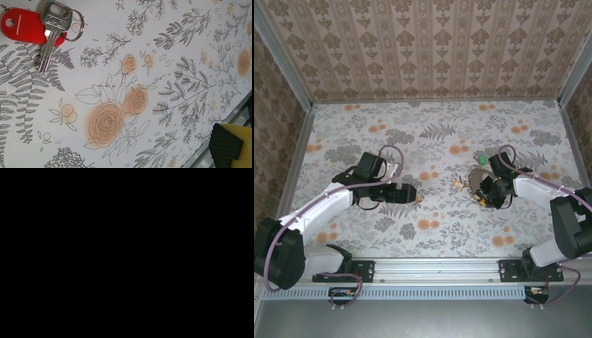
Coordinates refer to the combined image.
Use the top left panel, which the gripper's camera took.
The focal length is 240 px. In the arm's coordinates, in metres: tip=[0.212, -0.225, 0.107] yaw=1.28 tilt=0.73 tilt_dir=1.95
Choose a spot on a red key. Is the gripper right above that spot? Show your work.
Red key: pixel (27, 28)
Going straight down, the gripper lands at: (22, 95)
Error right in the picture: about 0.003 m
Error up in the picture: about 0.048 m
Picture right, in the arm's axes = (cos(yaw), sin(yaw)) = (cos(1.28), sin(1.28)) = (0.287, 0.958)
Picture up, in the arm's axes = (-sin(yaw), cos(yaw)) = (-0.958, 0.287)
Move = error right * picture right + error up * picture up = 0.003 * (0.287, 0.958) + 0.048 * (-0.958, 0.287) = (-0.045, 0.017) m
Goal = tip + move = (0.212, -0.225) + (-0.045, 0.017) = (0.167, -0.208) m
Distance to move = sqrt((-0.045)^2 + 0.017^2) = 0.048 m
Lined up (within 0.02 m)? 0.048 >= 0.02, so no
